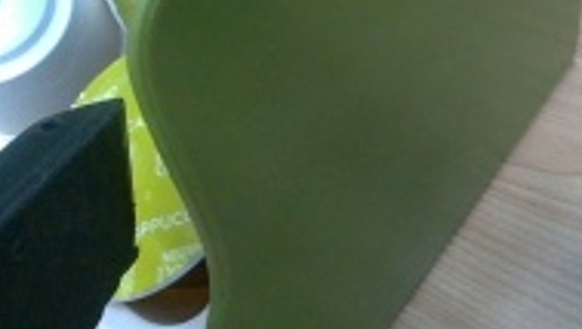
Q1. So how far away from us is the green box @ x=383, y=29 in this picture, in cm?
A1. About 11.0 centimeters

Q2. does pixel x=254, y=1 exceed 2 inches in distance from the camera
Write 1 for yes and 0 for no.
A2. 1

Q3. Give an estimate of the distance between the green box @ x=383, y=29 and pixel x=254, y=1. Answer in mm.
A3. About 34 millimeters

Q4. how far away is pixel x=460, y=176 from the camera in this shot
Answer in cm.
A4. About 17.0 centimeters

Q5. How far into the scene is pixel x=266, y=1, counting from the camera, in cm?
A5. About 8.5 centimeters

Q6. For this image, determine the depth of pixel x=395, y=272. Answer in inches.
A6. About 6.4 inches

